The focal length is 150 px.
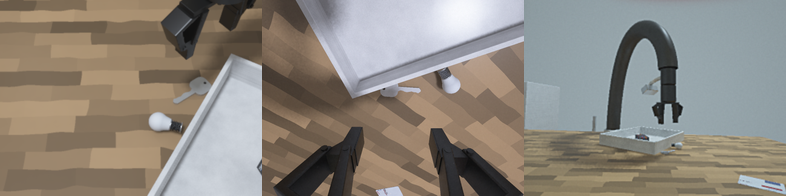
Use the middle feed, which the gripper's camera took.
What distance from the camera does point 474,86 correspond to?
218mm

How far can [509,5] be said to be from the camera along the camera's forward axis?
16.7cm

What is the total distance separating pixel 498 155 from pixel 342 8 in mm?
350

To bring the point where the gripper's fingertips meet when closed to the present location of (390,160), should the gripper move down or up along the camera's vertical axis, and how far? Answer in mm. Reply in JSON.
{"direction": "down", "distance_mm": 88}

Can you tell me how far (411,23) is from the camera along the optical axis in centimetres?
17.6

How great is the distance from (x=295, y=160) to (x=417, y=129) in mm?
247

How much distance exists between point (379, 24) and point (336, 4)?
0.167 feet

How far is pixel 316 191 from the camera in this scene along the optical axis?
0.350 m

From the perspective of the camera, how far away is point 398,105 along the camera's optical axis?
0.769ft

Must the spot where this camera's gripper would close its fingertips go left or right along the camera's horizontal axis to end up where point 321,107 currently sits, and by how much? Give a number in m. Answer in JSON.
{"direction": "left", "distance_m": 0.114}

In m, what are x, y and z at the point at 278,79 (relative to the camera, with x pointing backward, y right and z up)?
(-0.216, -0.162, 0.026)

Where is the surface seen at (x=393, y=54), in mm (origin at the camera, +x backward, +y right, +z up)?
(-194, 0, 56)

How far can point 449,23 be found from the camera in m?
0.176

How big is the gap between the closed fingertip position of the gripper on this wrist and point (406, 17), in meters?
0.132

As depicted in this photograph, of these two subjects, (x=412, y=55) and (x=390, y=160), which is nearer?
(x=412, y=55)

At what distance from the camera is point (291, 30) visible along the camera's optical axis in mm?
184

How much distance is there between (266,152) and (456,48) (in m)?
0.371

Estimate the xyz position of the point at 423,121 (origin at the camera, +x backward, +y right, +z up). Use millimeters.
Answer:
(-249, 50, -38)

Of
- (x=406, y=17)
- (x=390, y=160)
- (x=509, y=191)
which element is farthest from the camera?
(x=390, y=160)

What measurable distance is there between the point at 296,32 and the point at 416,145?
0.248 m

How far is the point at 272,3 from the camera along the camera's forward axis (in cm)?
17.1

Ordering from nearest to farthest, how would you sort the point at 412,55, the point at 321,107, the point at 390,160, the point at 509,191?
the point at 509,191
the point at 412,55
the point at 321,107
the point at 390,160

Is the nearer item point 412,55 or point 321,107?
point 412,55

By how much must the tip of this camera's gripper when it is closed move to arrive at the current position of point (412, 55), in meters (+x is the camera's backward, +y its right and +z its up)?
(-0.059, 0.022, 0.088)

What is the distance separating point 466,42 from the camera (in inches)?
7.31

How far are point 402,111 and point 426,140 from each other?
0.074 m

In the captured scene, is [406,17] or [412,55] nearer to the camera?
[406,17]
